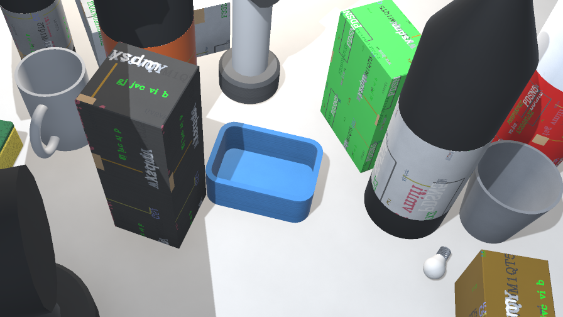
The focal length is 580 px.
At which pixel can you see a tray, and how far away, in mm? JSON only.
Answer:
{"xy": [264, 170], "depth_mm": 634}

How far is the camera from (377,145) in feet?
2.00

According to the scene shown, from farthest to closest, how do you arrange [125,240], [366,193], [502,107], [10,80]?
[10,80] → [366,193] → [125,240] → [502,107]

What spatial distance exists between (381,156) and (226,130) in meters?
0.17

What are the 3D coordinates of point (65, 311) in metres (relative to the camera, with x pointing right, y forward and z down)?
(-0.184, 0.496, 0.130)

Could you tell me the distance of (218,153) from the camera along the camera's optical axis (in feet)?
1.98

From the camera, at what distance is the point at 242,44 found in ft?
2.07

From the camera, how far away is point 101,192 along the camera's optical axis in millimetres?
606

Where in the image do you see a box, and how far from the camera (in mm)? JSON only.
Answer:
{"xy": [147, 141], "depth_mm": 438}

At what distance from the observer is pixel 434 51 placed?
42.4 centimetres

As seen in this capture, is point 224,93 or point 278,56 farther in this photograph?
point 278,56

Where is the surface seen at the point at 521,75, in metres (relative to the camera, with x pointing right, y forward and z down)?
(0.172, 0.415, -0.059)

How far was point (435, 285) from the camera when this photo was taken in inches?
22.60

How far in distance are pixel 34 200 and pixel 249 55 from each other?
0.31 meters

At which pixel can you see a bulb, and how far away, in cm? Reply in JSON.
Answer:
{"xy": [437, 263], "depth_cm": 56.4}

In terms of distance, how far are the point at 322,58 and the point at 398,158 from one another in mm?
265

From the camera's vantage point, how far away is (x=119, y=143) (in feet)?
1.49

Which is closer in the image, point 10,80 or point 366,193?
point 366,193

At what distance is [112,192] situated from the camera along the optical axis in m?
0.53

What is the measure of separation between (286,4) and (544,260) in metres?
0.47
